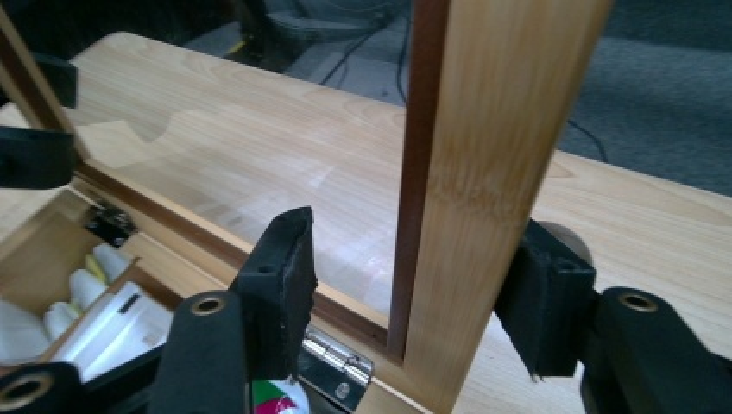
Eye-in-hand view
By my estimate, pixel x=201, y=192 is 0.293 meters from the camera.
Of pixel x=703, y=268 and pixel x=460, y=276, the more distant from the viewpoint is pixel x=703, y=268.
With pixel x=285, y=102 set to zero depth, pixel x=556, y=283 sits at -0.271 meters.
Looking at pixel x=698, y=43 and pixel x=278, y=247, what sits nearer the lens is pixel x=278, y=247.
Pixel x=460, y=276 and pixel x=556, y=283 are 0.018 meters apart.
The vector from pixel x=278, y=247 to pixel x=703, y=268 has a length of 0.239 meters.
